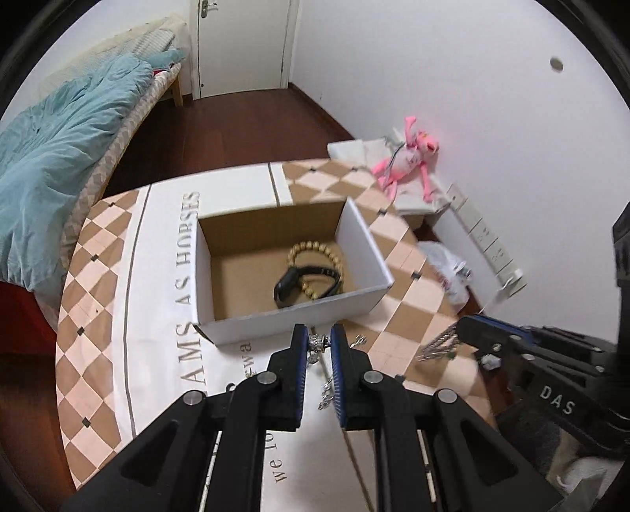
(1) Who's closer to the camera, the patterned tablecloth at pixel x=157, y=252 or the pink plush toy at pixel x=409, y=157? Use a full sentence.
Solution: Comparing how far the patterned tablecloth at pixel x=157, y=252 and the pink plush toy at pixel x=409, y=157 are from the camera, the nearer is the patterned tablecloth.
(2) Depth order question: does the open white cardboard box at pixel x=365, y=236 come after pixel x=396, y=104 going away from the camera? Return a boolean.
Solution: False
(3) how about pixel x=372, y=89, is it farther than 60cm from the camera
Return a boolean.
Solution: True
